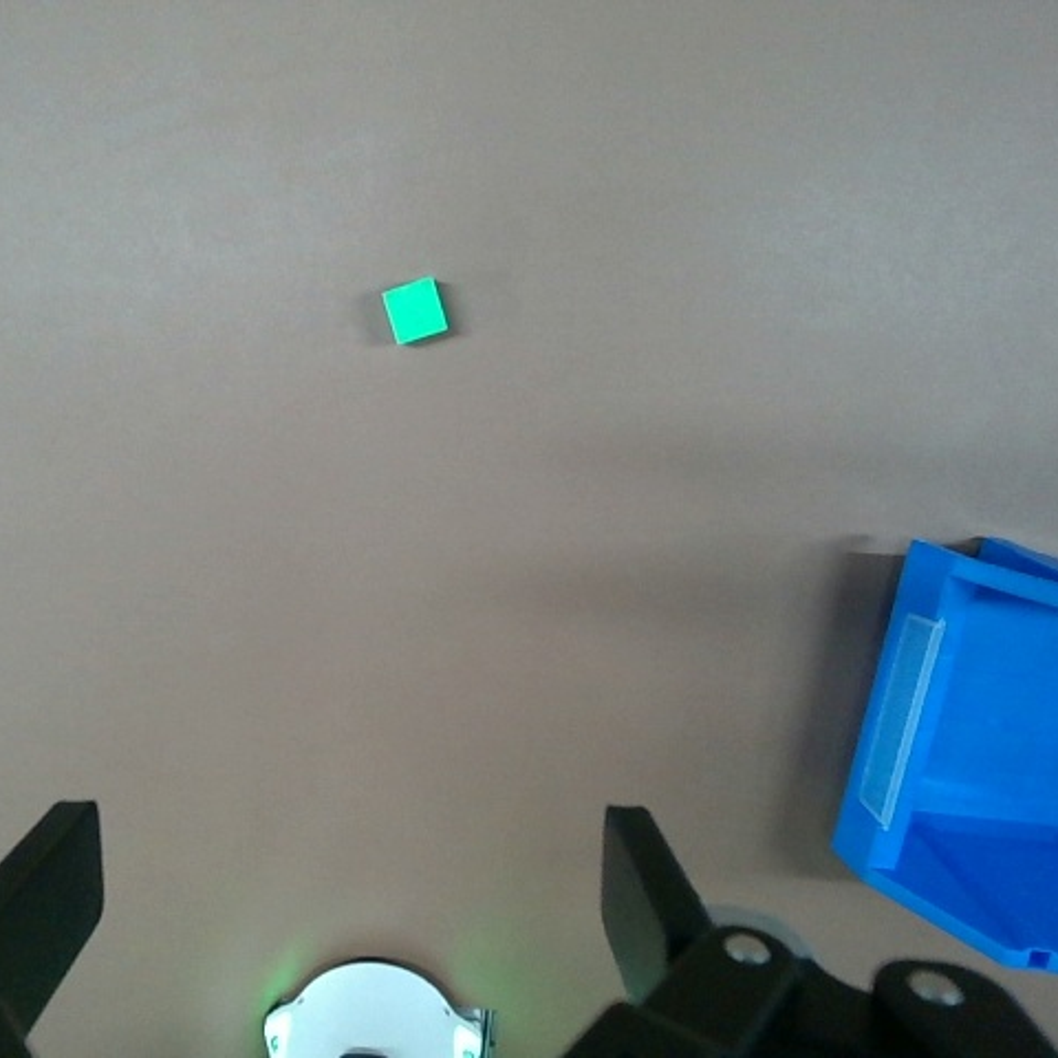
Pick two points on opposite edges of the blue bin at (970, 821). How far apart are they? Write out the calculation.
Physical size ≈ 25.4 cm
Edges: (969, 556), (969, 944)
Size in the image = 944 − 556 = 388 px
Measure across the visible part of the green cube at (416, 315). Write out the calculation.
Physical size ≈ 3.6 cm
Edges: (407, 284), (423, 337)
Size in the image = √((423 − 407)² + (337 − 284)²) = 55 px
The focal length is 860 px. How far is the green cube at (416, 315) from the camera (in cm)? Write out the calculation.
Depth = focal length × physical size / size in the image = 860 × 3.6 / 55 = 56.3 cm
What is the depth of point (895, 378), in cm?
58.1
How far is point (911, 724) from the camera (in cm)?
57.2
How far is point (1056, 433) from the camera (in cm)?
58.4
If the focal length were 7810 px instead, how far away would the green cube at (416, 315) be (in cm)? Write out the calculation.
Depth = focal length × physical size / size in the image = 7810 × 3.6 / 55 = 511.2 cm
